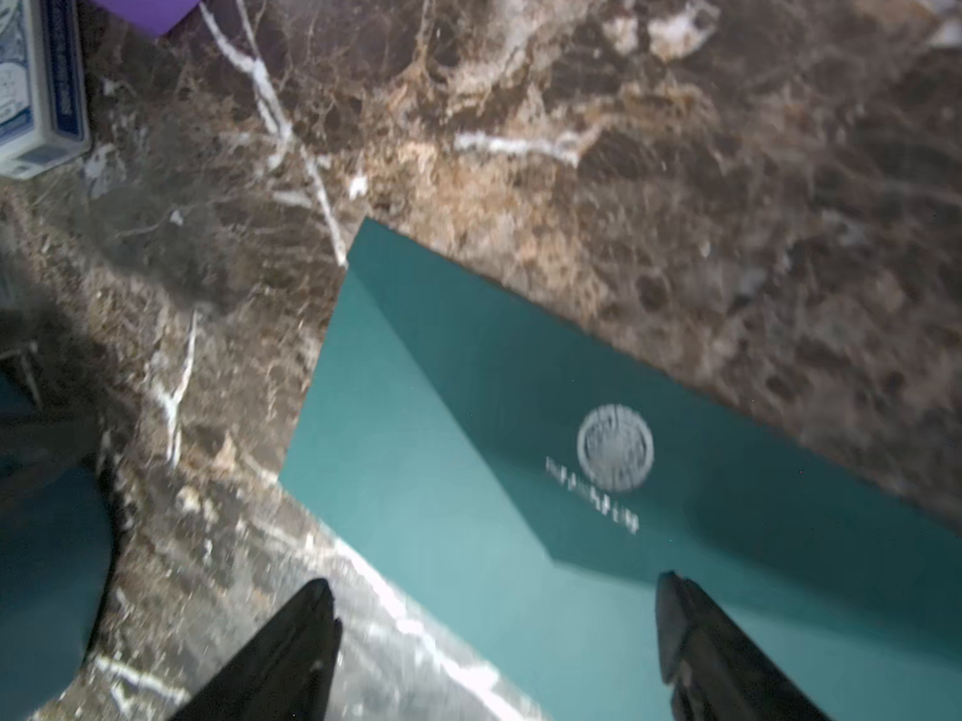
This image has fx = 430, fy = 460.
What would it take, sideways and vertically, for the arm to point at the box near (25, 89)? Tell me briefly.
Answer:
Shift it 22 centimeters to the left and 10 centimeters up.
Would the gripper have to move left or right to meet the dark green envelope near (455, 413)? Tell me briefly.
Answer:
left
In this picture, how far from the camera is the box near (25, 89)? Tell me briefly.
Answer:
The camera is 20 centimeters from the box near (25, 89).
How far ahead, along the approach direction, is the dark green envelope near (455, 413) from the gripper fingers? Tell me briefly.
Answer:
Looks like 6 centimeters.
